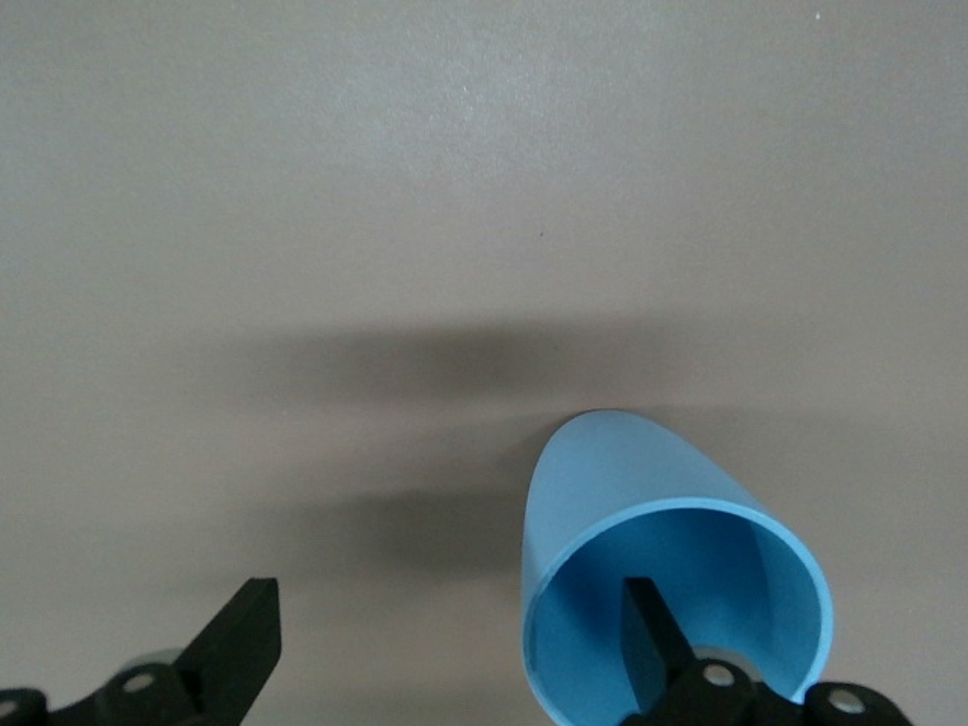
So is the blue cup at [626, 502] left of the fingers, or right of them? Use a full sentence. Relative to the end effector, the blue cup at [626, 502] falls on the right.
